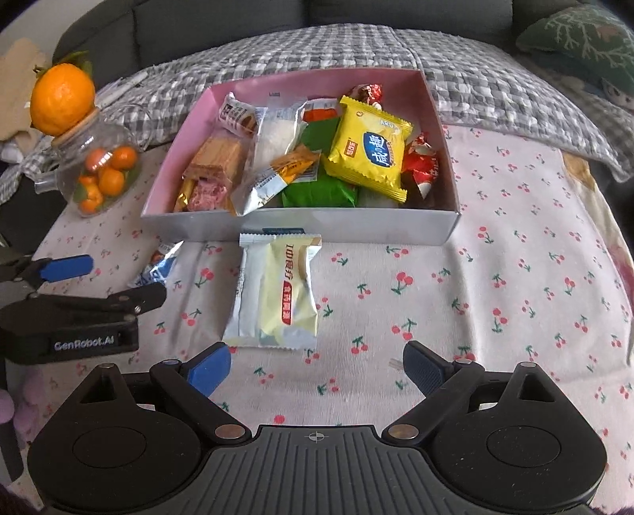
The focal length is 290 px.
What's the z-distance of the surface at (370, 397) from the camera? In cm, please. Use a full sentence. The camera is separated from the surface at (370, 397) by 16.1 cm.
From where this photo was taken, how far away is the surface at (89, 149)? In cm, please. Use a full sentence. Along the camera's viewing axis, the surface at (89, 149) is 27.9 cm out.
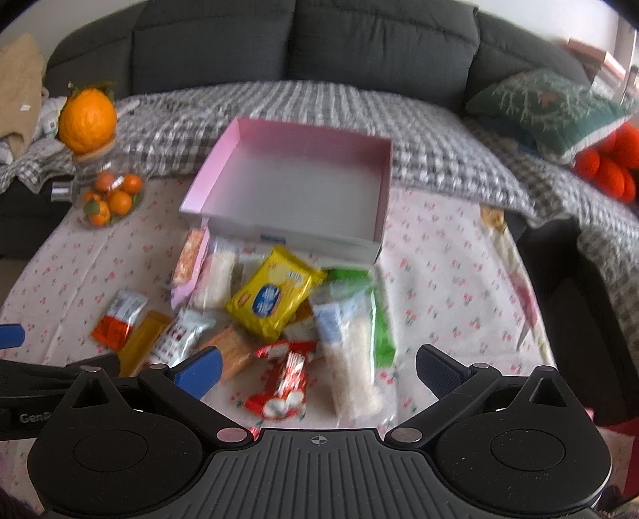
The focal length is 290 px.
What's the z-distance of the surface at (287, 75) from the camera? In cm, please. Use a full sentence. The camera is separated from the surface at (287, 75) by 78.3 cm.
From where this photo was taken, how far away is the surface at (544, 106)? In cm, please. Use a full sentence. Along the camera's viewing axis, the surface at (544, 106) is 48.0 cm out.
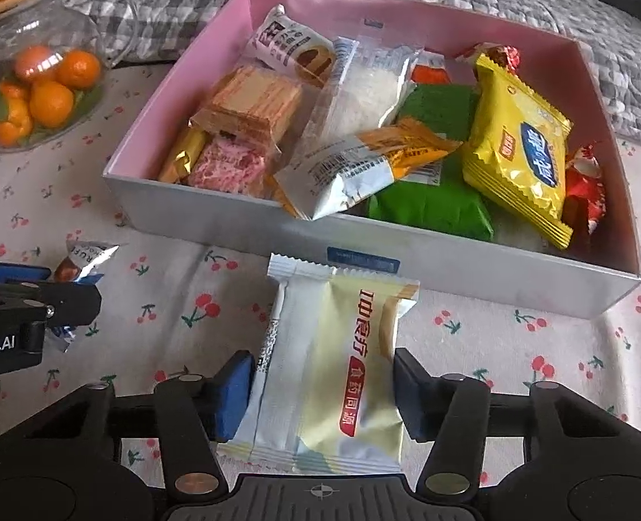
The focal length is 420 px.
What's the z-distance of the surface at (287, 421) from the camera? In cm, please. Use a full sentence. The camera is separated from the surface at (287, 421) by 12.5 cm.
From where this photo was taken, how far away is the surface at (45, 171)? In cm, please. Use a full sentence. Along the camera's viewing axis, the surface at (45, 171) is 26.3 cm out.
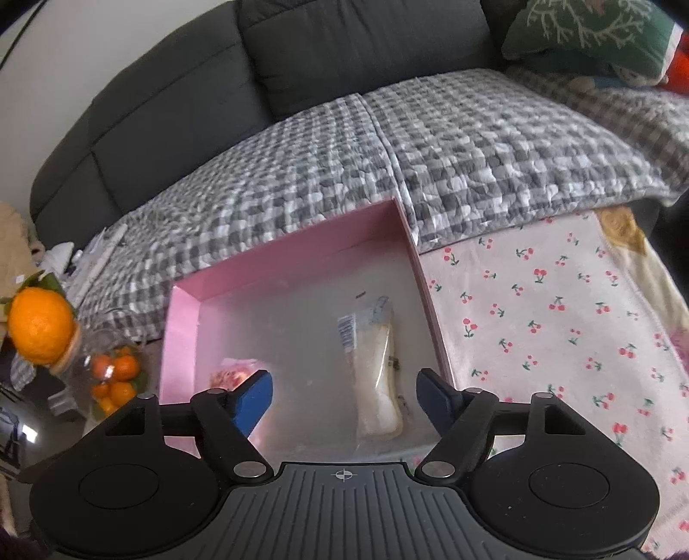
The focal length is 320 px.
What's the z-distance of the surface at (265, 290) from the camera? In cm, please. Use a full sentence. The camera is separated from the surface at (265, 290) by 32.1 cm.
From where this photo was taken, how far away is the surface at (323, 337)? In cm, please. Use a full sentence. Along the camera's viewing axis, the surface at (323, 337) is 27.3 cm out.
